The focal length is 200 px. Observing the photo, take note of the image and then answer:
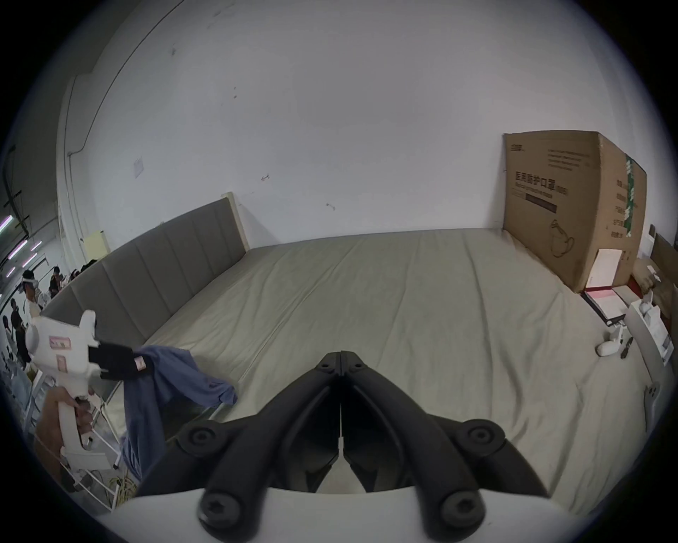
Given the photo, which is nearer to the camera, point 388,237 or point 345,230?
point 388,237

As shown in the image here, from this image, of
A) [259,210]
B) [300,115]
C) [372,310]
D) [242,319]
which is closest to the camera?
[372,310]

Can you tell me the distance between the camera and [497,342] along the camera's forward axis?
31.1cm

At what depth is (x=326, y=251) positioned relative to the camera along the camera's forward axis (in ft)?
2.894

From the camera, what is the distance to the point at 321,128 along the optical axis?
78.8 cm

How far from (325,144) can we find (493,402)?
1.071 metres

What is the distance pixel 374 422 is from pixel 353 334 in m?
0.374

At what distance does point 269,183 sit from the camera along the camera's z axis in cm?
97.4

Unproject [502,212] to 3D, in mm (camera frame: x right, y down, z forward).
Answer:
(853, -311, 785)

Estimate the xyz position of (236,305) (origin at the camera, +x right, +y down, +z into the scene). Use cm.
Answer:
(-34.8, 11.3, 61.8)

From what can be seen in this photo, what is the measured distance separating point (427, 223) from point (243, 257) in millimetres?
1009

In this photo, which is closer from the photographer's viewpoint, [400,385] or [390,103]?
[400,385]

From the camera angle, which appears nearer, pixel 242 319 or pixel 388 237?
pixel 242 319

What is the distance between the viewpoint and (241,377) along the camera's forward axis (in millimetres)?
358

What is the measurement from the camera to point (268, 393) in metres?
0.323

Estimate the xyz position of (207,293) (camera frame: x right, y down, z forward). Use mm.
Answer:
(-561, 94, 737)

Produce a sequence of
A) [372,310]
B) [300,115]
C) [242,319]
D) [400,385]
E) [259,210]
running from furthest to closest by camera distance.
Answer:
[259,210] → [300,115] → [242,319] → [372,310] → [400,385]

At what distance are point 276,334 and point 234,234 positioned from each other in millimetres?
822

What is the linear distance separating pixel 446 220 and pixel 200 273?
1223 mm

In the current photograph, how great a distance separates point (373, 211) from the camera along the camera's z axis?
950 millimetres

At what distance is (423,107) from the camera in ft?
2.113

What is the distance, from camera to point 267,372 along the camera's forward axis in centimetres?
36.7

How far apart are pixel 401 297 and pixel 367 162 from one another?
0.665 meters
